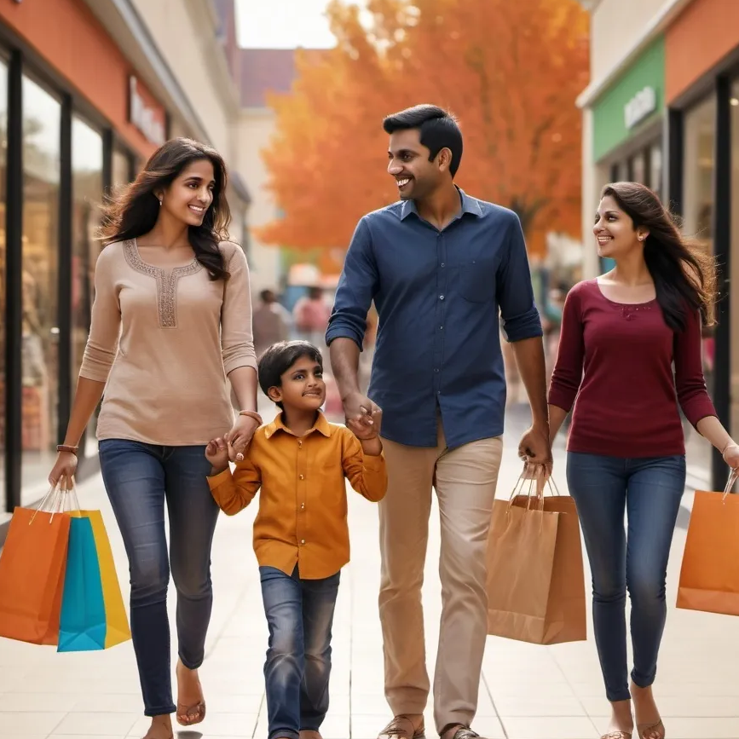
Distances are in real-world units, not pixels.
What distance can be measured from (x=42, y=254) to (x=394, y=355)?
738 cm

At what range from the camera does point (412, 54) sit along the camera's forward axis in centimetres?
2736

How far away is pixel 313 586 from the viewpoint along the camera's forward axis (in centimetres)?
439

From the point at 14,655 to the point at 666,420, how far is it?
10.0 ft

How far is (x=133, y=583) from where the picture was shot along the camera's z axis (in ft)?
14.5

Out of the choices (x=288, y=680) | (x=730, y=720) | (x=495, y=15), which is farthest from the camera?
(x=495, y=15)

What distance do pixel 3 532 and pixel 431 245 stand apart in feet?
17.9

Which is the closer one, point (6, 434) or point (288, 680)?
point (288, 680)

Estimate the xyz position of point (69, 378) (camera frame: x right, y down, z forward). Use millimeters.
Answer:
(-2708, 85, 12716)

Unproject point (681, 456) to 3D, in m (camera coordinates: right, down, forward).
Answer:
(1.05, 0.29, 4.71)

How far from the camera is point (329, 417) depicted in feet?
63.7

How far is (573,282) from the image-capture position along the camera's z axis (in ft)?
158

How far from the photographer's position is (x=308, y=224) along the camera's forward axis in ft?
115

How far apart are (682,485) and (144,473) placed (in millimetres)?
1775

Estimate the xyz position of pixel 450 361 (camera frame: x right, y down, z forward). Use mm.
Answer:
(264, -25, 4576)

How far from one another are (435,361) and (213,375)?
28.4 inches

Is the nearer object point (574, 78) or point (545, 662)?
point (545, 662)

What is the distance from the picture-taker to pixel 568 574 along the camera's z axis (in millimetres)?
4607

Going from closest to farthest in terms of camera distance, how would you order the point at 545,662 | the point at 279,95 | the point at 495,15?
the point at 545,662 → the point at 495,15 → the point at 279,95

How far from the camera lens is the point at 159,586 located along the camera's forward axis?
4418mm

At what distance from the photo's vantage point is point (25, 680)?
5.58 metres

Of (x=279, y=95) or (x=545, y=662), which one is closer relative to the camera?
(x=545, y=662)

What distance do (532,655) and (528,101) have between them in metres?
21.2
